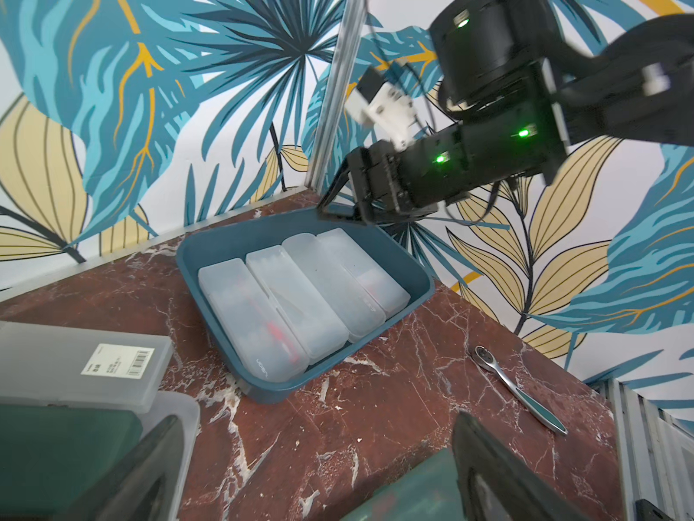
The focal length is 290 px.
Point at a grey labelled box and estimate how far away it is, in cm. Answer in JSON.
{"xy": [36, 361], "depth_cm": 28.7}
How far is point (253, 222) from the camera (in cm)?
47.4
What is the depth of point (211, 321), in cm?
32.3
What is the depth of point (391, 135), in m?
0.29
